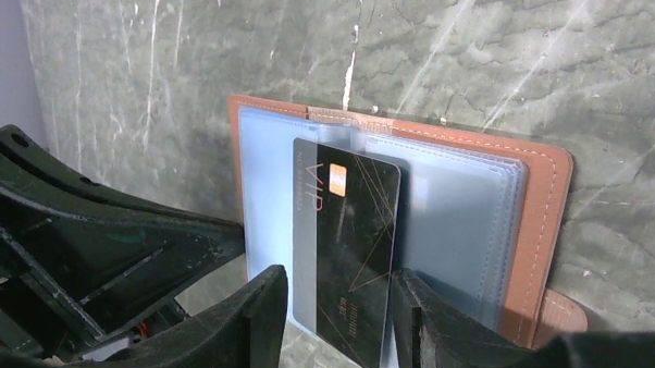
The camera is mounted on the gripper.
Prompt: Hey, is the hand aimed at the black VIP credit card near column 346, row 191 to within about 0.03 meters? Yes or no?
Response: Yes.

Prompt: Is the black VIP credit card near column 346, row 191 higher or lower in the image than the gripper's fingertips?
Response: Higher.

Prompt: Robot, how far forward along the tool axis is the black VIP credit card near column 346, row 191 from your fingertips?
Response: 1.0 inches.

